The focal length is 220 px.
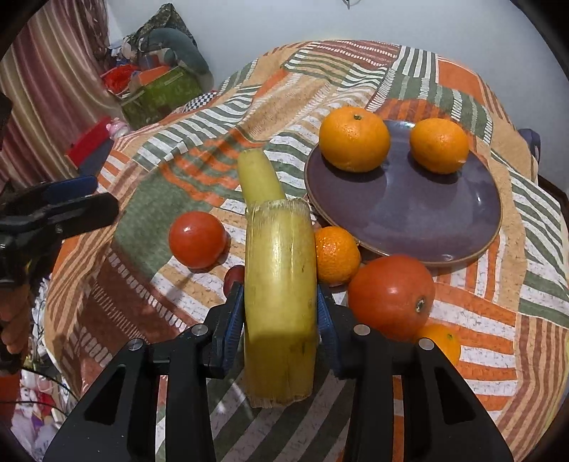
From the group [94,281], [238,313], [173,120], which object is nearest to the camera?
[238,313]

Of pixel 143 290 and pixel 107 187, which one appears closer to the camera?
pixel 143 290

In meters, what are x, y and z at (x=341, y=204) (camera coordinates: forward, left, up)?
(0.172, -0.051, 0.025)

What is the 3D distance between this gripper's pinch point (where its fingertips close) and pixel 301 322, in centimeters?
3.8

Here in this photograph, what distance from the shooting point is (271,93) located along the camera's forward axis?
0.294m

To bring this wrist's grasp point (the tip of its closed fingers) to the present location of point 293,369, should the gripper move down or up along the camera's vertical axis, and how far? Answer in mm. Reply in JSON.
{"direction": "down", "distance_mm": 23}

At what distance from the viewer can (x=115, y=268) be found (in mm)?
157

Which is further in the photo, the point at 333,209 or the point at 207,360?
the point at 333,209

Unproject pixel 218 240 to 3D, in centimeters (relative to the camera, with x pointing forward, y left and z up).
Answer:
(16.2, 4.5, -0.4)

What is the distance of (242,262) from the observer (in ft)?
0.536

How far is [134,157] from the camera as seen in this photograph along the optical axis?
0.900 feet

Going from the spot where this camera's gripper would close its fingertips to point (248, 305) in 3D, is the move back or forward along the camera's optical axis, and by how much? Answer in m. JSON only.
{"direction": "back", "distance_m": 0.029}

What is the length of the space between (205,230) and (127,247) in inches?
3.60

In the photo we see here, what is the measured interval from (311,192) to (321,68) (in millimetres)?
319

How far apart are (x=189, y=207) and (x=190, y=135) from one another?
0.399ft

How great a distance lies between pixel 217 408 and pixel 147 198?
0.682 feet

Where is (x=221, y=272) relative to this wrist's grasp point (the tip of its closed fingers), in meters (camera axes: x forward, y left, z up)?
(0.034, 0.045, 0.009)

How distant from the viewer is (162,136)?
289 millimetres

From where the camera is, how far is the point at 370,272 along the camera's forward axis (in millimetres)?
104

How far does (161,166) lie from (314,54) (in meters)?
0.376

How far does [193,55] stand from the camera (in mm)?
1000

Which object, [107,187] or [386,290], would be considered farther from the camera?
[107,187]

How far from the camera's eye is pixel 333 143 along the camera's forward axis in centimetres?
17.0

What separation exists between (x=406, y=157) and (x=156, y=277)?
265mm

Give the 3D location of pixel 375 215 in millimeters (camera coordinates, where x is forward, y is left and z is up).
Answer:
(162, -76, 16)

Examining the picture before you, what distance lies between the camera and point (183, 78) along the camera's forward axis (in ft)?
3.628

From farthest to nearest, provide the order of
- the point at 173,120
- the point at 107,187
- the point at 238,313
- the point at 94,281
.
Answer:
the point at 173,120
the point at 107,187
the point at 94,281
the point at 238,313
